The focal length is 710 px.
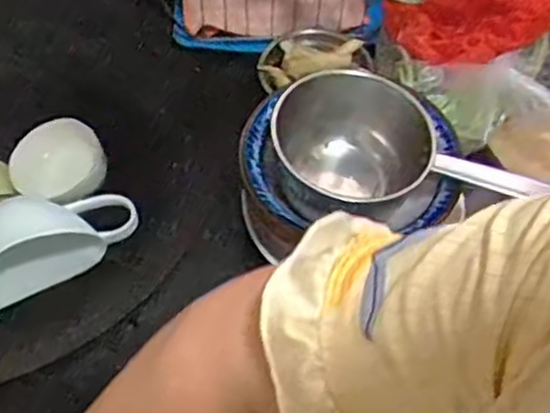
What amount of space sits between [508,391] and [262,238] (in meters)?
0.419

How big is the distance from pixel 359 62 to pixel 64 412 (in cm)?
45.5

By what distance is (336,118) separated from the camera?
26.17 inches

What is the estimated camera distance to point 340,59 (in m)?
0.774

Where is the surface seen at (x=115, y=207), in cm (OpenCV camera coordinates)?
(-17.8, 0.1, 79.9)

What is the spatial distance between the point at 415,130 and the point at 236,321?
362 mm

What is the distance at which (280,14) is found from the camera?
0.848 metres

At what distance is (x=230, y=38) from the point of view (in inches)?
33.29

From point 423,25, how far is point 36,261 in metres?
0.477

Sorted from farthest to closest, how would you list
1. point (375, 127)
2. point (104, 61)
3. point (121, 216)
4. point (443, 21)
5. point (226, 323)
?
1. point (104, 61)
2. point (121, 216)
3. point (443, 21)
4. point (375, 127)
5. point (226, 323)

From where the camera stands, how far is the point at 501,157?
2.433ft

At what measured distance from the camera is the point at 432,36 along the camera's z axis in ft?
2.432

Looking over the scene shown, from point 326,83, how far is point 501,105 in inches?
7.83

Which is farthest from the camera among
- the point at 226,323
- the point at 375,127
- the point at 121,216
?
the point at 121,216

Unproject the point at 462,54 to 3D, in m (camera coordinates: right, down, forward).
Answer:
(0.204, -0.165, 0.760)

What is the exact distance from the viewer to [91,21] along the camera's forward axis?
85.3 cm

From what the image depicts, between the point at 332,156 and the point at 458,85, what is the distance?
0.146 m

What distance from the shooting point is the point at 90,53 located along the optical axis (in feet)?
2.902

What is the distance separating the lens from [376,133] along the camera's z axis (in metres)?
0.655

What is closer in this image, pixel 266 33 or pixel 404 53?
pixel 404 53

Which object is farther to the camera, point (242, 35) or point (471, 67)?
point (242, 35)

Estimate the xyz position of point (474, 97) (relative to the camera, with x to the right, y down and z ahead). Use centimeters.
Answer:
(20.4, -11.2, 71.7)
